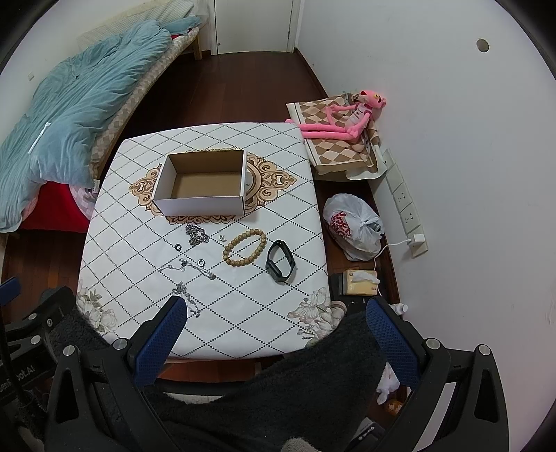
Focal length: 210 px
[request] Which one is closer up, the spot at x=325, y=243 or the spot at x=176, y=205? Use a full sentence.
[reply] The nearer to the camera, of the spot at x=325, y=243 and the spot at x=176, y=205, is the spot at x=176, y=205.
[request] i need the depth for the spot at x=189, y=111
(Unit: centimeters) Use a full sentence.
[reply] The scene depth at the spot at x=189, y=111 is 121.4 cm.
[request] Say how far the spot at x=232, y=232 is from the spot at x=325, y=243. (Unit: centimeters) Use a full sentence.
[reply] Measured point to point, the spot at x=232, y=232 and the spot at x=325, y=243 are 55.4 cm apart.
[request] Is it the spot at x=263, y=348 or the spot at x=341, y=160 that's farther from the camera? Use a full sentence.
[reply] Of the spot at x=263, y=348 and the spot at x=341, y=160, the more distant from the viewpoint is the spot at x=341, y=160.
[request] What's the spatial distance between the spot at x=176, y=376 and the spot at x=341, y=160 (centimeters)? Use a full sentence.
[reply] The spot at x=176, y=376 and the spot at x=341, y=160 are 109.4 cm apart.
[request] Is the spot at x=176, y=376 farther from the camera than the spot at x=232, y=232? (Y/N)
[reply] Y
